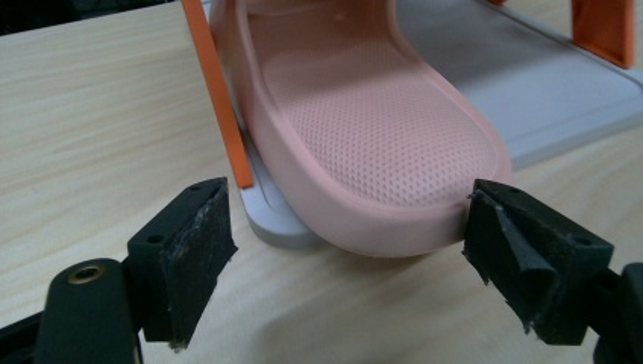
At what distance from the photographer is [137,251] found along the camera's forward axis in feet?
0.22

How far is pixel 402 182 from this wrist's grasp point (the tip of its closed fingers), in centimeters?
2.0

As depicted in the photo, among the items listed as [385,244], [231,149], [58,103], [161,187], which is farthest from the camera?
[58,103]

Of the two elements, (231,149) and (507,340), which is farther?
(231,149)

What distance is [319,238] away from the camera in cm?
13.9

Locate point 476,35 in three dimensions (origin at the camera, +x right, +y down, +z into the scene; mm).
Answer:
(112, -106, 236)

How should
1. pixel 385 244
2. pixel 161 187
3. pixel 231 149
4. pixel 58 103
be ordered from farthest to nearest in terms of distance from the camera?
pixel 58 103 → pixel 161 187 → pixel 231 149 → pixel 385 244

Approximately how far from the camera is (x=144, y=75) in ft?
0.75

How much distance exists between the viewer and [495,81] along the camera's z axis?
20.0 cm

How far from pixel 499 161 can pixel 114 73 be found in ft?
0.82

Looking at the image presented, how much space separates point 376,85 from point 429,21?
0.478 ft

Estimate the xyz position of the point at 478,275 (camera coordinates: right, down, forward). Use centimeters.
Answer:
(6.3, 3.7, 13.1)

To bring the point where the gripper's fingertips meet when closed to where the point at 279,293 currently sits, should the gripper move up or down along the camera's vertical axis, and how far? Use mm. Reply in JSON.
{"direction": "down", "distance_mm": 36}

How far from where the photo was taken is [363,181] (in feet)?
0.38

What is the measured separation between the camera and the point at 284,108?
13.9 centimetres

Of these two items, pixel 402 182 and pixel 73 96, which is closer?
pixel 402 182

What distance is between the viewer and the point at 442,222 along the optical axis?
0.09m

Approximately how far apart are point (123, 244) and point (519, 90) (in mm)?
225

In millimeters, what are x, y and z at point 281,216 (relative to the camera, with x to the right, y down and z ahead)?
(-17, 14, 137)

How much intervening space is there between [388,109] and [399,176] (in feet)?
0.11

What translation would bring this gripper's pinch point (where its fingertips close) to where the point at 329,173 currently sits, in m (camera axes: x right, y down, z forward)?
(-0.007, -0.011, 0.007)

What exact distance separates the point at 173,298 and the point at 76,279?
1.8 cm

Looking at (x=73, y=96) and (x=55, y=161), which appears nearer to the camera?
(x=55, y=161)

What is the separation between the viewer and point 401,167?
11.9 cm

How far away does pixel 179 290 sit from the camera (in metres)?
0.07

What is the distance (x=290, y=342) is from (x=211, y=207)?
0.202 ft

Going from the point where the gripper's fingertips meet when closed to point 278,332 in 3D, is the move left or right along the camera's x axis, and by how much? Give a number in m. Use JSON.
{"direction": "left", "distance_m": 0.025}
